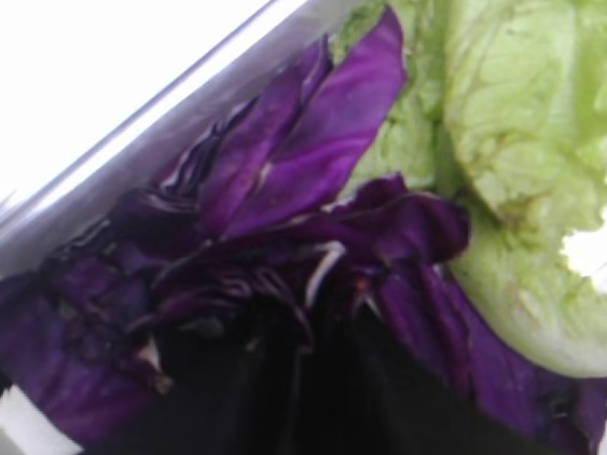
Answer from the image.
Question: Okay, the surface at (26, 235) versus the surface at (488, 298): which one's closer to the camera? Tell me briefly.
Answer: The surface at (26, 235) is in front.

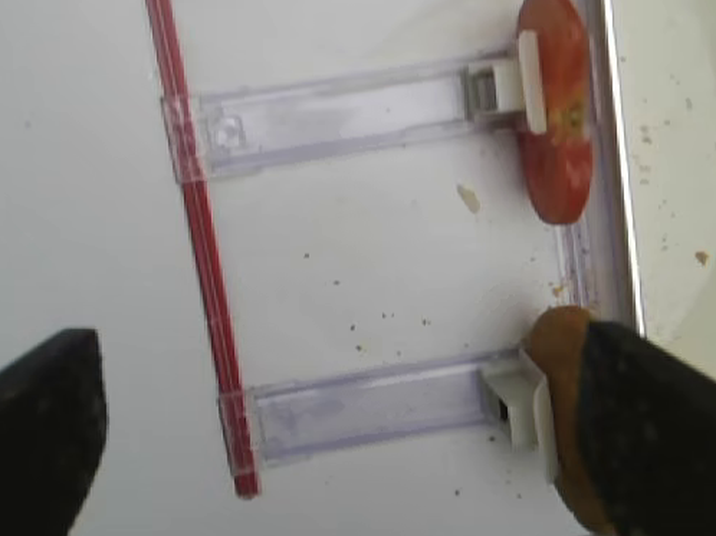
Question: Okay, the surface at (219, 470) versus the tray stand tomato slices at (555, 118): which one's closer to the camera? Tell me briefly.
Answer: The tray stand tomato slices at (555, 118) is in front.

